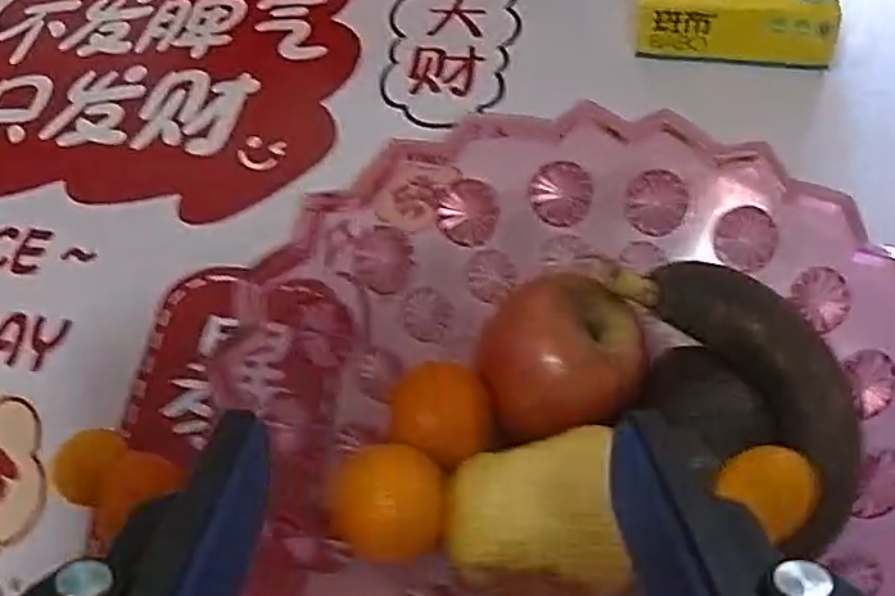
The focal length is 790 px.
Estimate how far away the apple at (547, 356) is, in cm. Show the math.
Physical size ≈ 6.2 cm
Edge pixels: (480, 371), (643, 335)
Size in the image = √((643 - 480)² + (371 - 335)²) = 167 px
Distance from the camera = focal length × physical size / size in the image = 790 × 6.2 / 167 = 29.3 cm
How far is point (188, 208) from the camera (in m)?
0.412
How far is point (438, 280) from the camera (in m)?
0.334
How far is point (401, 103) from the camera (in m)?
0.460
